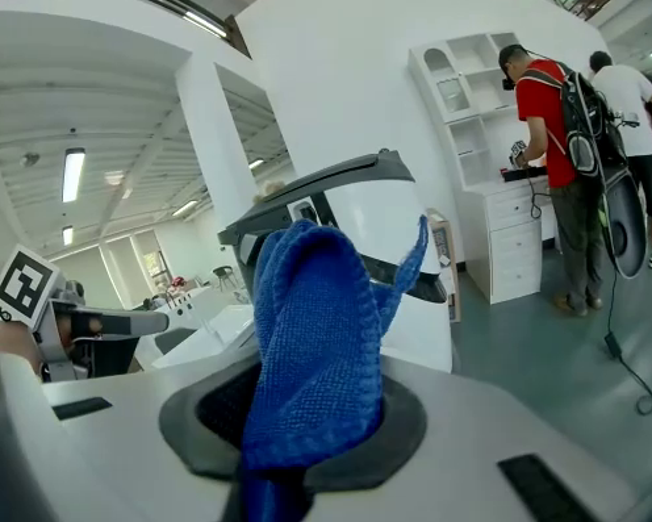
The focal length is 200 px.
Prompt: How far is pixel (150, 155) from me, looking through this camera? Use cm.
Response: About 179.1 cm from the camera.

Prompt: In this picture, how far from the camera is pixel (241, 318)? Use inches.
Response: Roughly 44.9 in from the viewpoint.

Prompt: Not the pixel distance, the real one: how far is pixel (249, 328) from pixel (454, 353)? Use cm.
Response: It's about 101.5 cm.

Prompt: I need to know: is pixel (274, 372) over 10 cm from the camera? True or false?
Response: False.

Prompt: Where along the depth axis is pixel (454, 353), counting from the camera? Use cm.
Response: Looks like 77.9 cm.

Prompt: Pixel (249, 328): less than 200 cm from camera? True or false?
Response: True.

